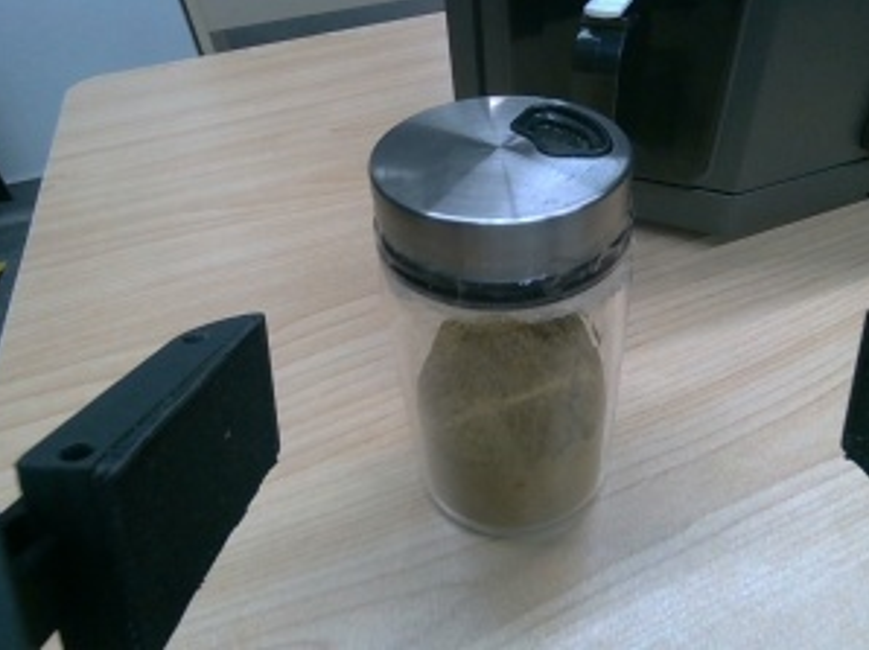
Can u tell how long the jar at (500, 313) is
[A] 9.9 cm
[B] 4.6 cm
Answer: A
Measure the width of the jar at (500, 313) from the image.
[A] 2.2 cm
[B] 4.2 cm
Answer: B
